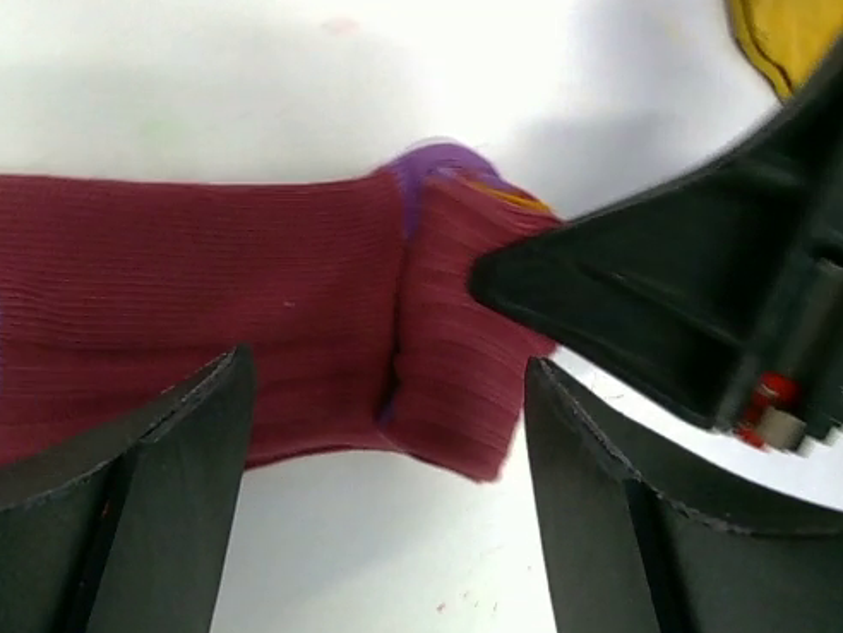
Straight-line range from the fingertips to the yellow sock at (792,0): 31 centimeters.
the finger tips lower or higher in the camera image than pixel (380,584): Higher.
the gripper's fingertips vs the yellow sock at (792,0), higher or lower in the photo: Lower.
